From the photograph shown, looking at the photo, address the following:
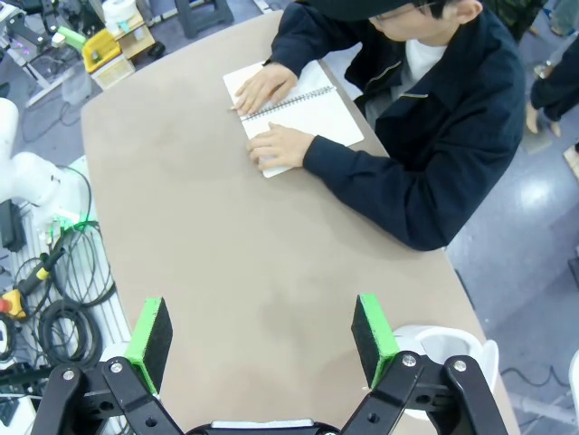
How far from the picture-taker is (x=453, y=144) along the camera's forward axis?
1.508 feet

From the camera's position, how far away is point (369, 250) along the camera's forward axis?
568 millimetres

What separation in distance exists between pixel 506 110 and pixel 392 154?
0.966 ft

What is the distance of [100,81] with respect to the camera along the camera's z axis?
171.9 cm

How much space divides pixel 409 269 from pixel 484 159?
233mm

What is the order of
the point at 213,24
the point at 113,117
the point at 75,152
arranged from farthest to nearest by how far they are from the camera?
the point at 213,24, the point at 75,152, the point at 113,117

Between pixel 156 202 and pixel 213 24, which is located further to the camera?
pixel 213 24

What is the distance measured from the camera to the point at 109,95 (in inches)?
27.76

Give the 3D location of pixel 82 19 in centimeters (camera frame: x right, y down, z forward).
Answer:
(-156.3, -154.7, 175.7)

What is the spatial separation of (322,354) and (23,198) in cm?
74.7

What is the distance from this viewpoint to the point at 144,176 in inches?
25.09

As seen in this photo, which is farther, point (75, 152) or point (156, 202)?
point (75, 152)

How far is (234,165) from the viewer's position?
62.6cm

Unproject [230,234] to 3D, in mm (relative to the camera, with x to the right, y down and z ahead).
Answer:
(-110, 16, 593)

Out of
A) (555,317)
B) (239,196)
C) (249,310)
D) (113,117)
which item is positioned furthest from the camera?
(555,317)

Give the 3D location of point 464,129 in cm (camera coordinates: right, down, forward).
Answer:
(26.4, -14.6, 43.6)

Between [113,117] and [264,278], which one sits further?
[113,117]

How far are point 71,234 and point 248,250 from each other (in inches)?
21.62

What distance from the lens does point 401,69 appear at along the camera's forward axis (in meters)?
0.583

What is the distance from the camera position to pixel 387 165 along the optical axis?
529 mm

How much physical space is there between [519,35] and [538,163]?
2.467 ft

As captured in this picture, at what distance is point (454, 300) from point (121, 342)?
741 millimetres

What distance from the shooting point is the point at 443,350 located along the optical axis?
480 mm
